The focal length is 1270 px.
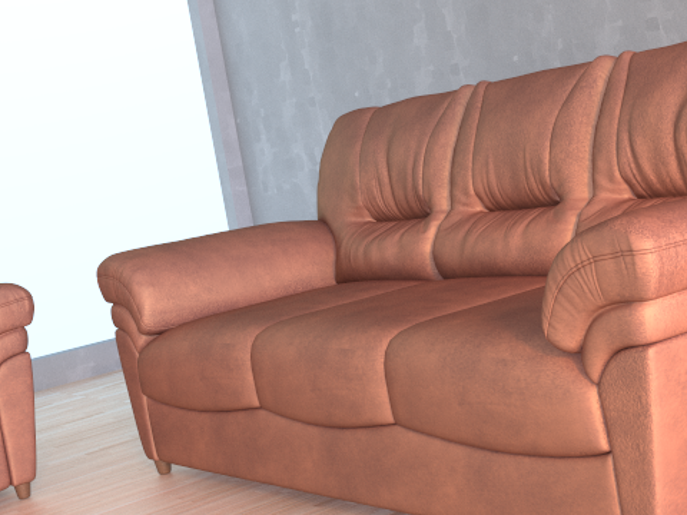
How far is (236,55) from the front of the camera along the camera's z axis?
6.34m

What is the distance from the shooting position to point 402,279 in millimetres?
3600

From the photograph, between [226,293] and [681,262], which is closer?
[681,262]

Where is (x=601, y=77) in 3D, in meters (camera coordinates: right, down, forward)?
(0.65, -0.45, 3.12)

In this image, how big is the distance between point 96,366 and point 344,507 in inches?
125

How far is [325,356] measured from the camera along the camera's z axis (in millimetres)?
2854

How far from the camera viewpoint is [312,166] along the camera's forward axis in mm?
5971

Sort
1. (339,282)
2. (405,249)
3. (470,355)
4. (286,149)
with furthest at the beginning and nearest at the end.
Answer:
(286,149), (339,282), (405,249), (470,355)

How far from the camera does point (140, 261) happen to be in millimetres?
3685

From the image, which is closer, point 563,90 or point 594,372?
point 594,372

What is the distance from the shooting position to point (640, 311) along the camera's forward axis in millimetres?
2062

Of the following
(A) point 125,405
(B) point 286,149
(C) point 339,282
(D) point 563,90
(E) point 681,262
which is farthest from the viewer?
(B) point 286,149

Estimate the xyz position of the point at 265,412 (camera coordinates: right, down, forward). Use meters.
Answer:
(-0.19, 0.38, 3.16)

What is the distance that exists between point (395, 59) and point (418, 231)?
1908mm

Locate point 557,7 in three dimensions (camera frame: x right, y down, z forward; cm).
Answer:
(76, -90, 447)

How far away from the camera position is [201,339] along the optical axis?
3357 mm

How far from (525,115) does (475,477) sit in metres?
1.12

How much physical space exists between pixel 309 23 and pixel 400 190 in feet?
7.38

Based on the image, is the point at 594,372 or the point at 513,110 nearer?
the point at 594,372

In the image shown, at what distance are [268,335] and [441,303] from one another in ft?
1.50

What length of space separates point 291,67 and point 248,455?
3.03m

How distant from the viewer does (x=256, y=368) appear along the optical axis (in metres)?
3.12

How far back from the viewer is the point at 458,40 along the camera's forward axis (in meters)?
4.95
